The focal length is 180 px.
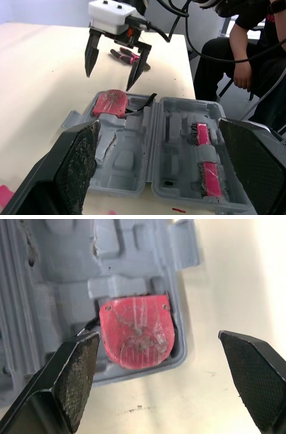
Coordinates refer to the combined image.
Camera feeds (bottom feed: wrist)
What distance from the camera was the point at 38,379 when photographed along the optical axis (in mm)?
58

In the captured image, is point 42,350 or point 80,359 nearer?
point 80,359

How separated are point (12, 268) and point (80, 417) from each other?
12.1 centimetres

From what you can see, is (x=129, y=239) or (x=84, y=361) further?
(x=129, y=239)

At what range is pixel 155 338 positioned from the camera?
14.2 centimetres

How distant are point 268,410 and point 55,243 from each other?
181 mm

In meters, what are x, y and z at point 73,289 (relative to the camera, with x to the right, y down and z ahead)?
(-0.061, -0.032, 0.152)

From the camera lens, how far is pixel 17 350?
0.129 m

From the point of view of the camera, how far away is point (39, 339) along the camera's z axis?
13.5cm

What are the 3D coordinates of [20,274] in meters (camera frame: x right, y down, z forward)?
(-0.093, -0.039, 0.131)

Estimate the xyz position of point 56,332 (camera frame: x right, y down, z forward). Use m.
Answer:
(-0.070, 0.005, 0.140)

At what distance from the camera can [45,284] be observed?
0.140 meters

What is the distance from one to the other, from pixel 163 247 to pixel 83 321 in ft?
0.321

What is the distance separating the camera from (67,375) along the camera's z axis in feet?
0.204

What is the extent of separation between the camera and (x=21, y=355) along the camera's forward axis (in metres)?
0.130

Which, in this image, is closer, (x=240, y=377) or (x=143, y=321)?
(x=240, y=377)

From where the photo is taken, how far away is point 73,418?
66 mm

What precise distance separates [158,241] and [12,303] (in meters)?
0.131

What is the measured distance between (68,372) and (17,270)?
111 millimetres

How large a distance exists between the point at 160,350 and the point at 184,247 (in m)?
0.088

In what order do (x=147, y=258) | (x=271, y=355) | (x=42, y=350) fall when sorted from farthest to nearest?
(x=147, y=258)
(x=42, y=350)
(x=271, y=355)

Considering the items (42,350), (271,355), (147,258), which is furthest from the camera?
(147,258)

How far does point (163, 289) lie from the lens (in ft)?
0.532
